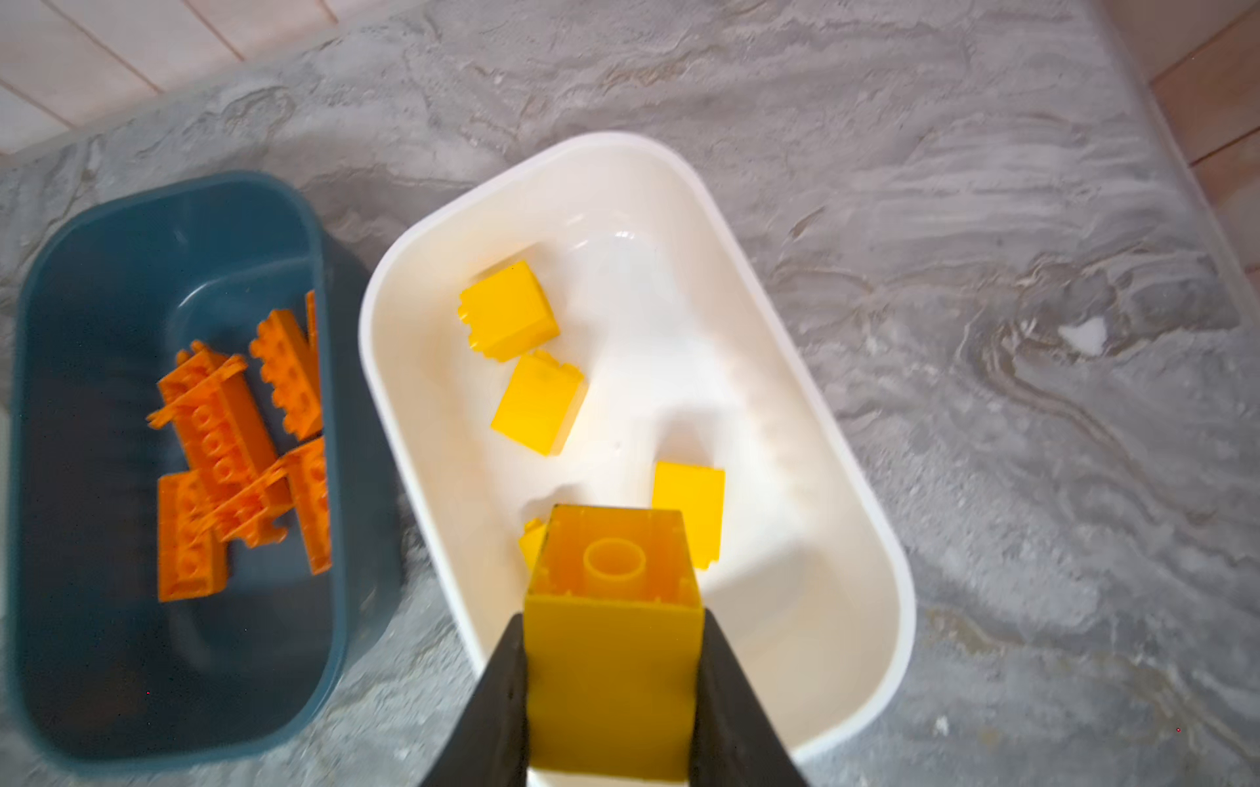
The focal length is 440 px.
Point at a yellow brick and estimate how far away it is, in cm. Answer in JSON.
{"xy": [505, 309], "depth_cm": 22.3}
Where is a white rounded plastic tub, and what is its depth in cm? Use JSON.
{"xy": [702, 391], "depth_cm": 23.7}
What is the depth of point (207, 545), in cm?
24.5
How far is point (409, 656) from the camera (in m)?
0.240
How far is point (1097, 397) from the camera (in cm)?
21.9
